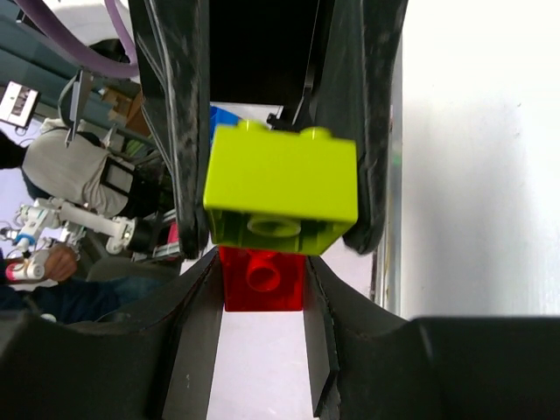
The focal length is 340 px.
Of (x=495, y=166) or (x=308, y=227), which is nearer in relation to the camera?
(x=308, y=227)

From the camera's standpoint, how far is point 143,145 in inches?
121.34

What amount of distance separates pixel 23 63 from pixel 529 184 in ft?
16.561

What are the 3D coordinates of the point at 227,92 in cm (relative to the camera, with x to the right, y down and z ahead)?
(-2.1, -5.0, 13.9)

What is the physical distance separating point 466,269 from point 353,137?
32.3 centimetres

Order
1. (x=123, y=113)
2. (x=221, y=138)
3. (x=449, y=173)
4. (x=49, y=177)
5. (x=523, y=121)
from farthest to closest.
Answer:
(x=123, y=113) > (x=49, y=177) > (x=449, y=173) > (x=523, y=121) > (x=221, y=138)

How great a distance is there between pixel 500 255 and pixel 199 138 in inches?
13.54

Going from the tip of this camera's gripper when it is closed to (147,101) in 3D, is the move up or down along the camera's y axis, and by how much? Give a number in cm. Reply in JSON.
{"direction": "up", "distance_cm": 5.8}

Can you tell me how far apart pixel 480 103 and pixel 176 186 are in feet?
1.380

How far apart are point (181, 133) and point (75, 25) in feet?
1.179

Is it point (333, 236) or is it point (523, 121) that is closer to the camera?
point (333, 236)

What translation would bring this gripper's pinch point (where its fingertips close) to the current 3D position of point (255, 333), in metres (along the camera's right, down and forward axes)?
(-0.037, 0.185, 0.431)

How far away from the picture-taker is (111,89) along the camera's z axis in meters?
4.057

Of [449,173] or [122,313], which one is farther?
[449,173]

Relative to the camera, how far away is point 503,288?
31.5cm

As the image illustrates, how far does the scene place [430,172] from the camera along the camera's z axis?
0.414 m

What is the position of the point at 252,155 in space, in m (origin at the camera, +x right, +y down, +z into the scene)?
(-0.006, -0.013, 0.074)

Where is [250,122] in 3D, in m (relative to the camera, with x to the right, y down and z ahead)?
(-0.007, -0.020, 0.076)

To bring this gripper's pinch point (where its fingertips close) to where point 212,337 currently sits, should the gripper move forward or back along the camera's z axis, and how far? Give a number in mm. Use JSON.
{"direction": "back", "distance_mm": 35}

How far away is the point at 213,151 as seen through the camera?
72mm

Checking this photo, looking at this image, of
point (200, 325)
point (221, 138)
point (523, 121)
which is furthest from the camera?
point (523, 121)

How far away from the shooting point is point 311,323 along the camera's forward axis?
0.355 ft

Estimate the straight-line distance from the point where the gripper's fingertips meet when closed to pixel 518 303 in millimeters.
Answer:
274

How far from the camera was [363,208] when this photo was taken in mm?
81

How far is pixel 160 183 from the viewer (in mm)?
2411

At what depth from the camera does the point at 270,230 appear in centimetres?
8.4
